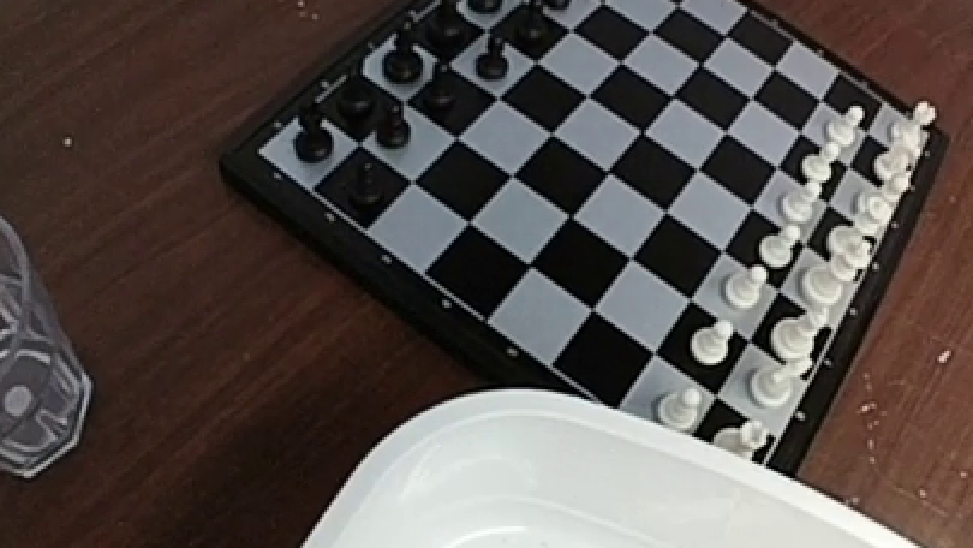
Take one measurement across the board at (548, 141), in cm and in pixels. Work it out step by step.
Actual size: about 28.1 cm
Endpoints: (371, 26), (858, 344)
Size in the image = sqrt((858 - 371)^2 + (344 - 26)^2) = 582 px
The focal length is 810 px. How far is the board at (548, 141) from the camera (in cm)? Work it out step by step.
Depth = focal length * actual size / size in the image = 810 * 28.1 / 582 = 39.1 cm
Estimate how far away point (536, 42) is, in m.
0.396
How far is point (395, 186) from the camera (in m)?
0.341
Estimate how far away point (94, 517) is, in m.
0.263
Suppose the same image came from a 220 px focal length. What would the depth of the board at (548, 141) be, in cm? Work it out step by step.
Depth = focal length * actual size / size in the image = 220 * 28.1 / 582 = 10.6 cm
